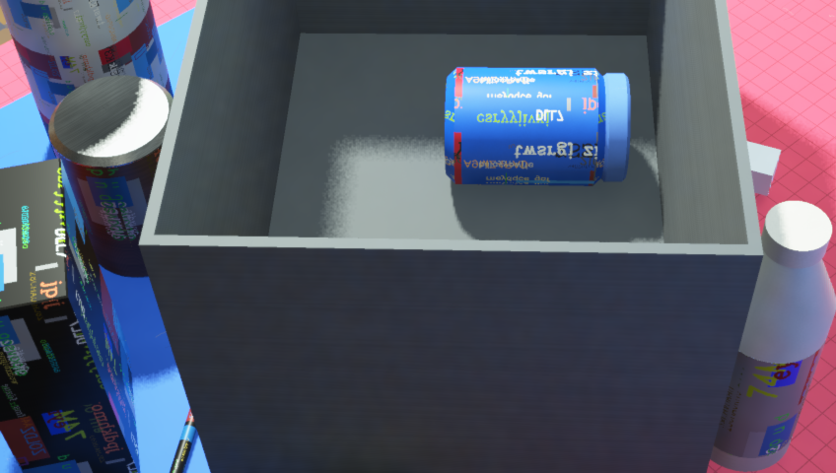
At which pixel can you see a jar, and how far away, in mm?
(536, 126), 809 mm

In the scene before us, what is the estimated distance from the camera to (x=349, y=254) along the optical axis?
559 mm

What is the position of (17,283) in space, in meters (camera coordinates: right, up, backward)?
(-0.185, -0.022, -0.614)

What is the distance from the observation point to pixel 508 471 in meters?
0.69

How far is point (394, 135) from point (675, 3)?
0.693ft

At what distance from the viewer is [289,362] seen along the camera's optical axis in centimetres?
62.4

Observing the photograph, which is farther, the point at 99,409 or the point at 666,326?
the point at 99,409

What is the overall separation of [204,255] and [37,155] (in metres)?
0.38

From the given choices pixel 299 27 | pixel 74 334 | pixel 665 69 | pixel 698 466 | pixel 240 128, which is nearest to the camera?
pixel 74 334

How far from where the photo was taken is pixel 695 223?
69.8 centimetres

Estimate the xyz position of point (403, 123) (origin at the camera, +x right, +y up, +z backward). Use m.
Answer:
(-0.010, 0.077, -0.903)

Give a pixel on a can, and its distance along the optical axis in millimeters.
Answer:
(112, 161), 747 millimeters

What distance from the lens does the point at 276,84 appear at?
866 mm

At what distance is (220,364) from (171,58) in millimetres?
389

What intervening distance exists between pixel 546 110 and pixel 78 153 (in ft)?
0.91

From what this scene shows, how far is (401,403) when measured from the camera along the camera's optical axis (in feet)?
2.12

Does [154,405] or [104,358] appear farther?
[154,405]

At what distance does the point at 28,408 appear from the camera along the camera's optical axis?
0.67 meters

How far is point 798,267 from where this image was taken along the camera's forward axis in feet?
2.00
